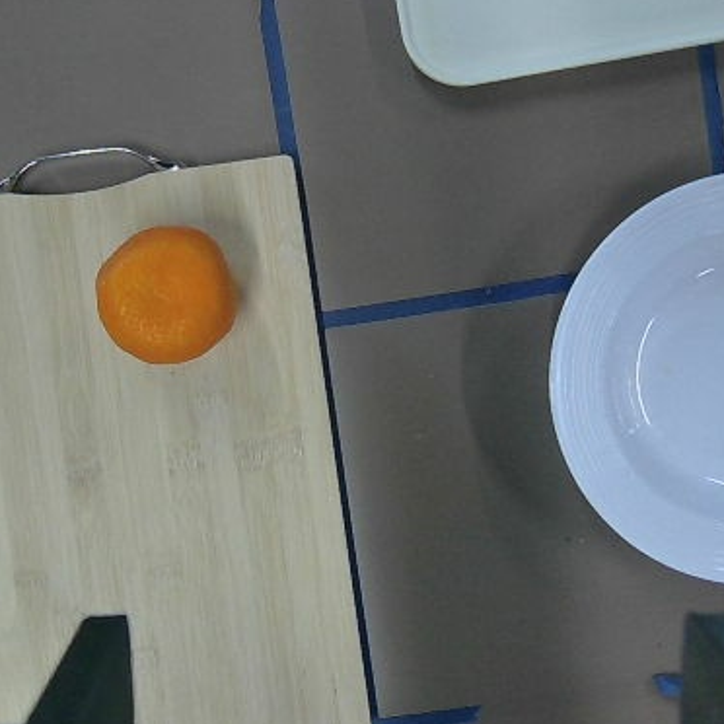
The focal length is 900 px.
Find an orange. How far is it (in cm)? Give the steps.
Pixel: (168, 296)
Edges: (139, 231), (190, 358)
Span in the image = sqrt((190 - 139)^2 + (358 - 231)^2) = 137 px
True span: about 7.0 cm
Distance = focal length * true span / span in the image = 900 * 7.0 / 137 = 46.0 cm
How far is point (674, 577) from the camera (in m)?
0.524
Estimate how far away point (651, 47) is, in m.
0.507
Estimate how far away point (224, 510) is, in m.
0.520
